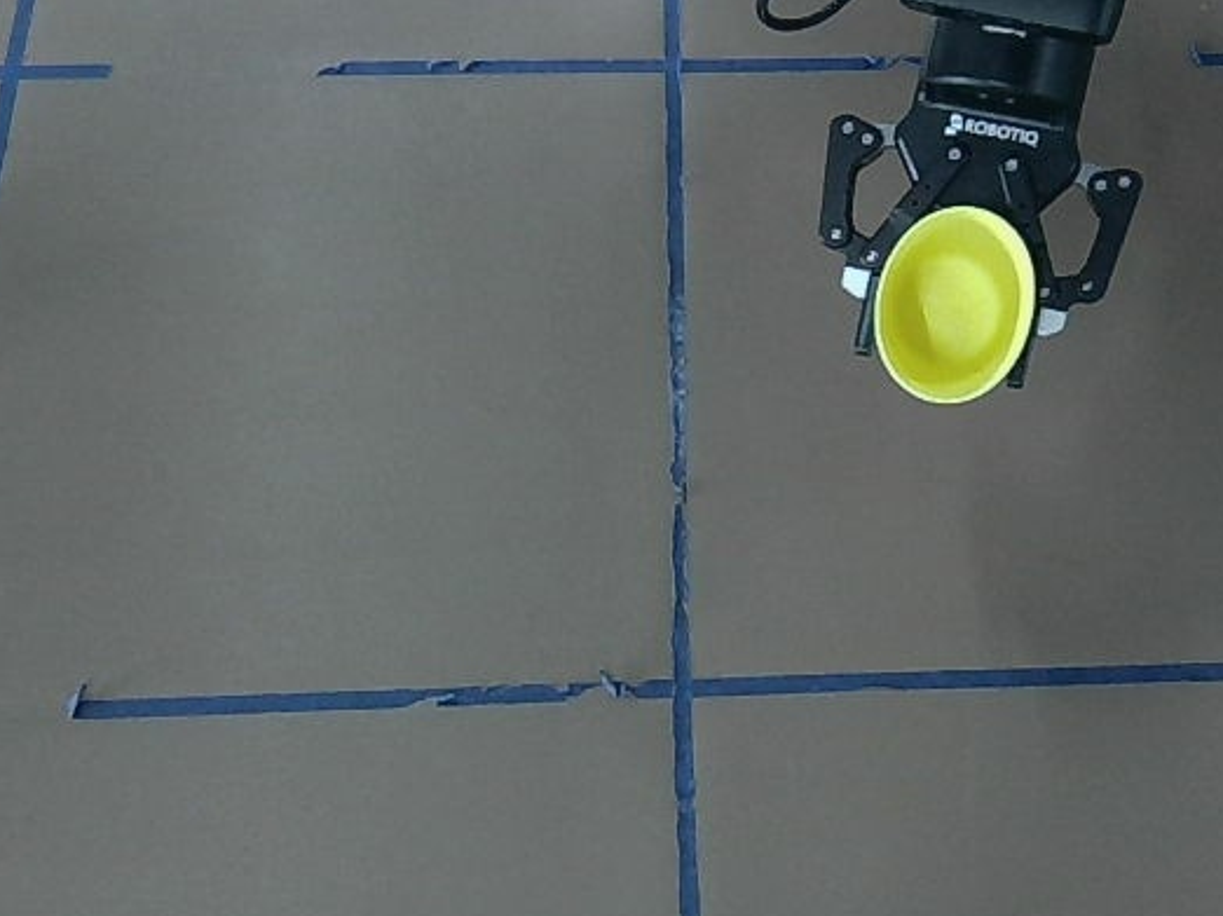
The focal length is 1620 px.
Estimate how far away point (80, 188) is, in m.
0.942
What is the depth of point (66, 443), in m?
0.876
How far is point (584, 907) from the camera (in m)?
0.788
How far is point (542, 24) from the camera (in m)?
1.006
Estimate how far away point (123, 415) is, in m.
0.881
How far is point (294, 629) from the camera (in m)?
0.841
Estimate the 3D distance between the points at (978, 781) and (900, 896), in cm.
7.1
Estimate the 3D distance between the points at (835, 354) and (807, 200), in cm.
10.5
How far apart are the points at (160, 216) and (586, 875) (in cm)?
45.6
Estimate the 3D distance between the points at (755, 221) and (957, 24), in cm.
27.3
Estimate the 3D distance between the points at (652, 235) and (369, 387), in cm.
18.5
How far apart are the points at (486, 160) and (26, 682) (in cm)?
38.7
